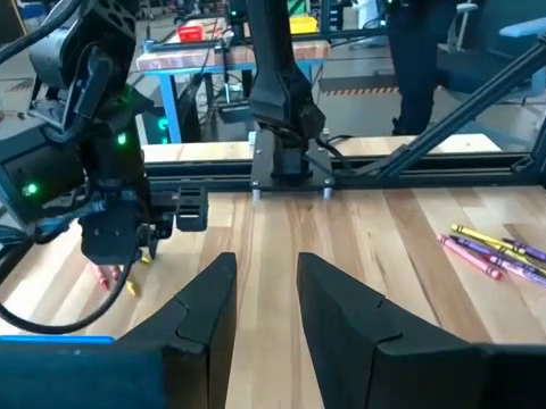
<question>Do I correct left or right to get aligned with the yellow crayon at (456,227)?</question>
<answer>Right</answer>
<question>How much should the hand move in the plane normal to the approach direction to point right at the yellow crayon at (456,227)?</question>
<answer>0.265 metres to the right; 0.126 metres down</answer>
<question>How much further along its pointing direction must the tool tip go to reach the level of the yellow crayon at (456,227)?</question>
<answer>0.331 metres</answer>
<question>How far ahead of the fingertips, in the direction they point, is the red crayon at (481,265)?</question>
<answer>0.267 metres</answer>
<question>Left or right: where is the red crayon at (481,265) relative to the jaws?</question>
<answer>Right</answer>
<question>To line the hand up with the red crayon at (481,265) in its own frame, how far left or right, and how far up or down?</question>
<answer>0.262 metres to the right; 0.145 metres down</answer>
